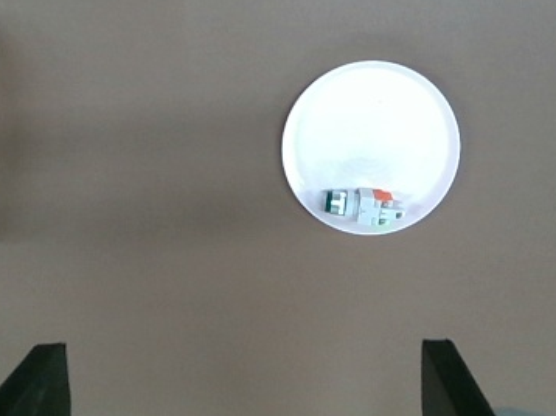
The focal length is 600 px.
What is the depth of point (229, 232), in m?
0.664
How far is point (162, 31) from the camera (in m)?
0.630
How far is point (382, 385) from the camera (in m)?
0.688
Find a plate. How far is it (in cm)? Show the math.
Position in the image: (371, 124)
Endpoints: (281, 147), (460, 147)
Size in pixels = 460 - 281 = 179 px
Actual size ≈ 18.6 cm
Distance = focal length · actual size / size in pixels = 600 · 18.6 / 179 = 62.3 cm
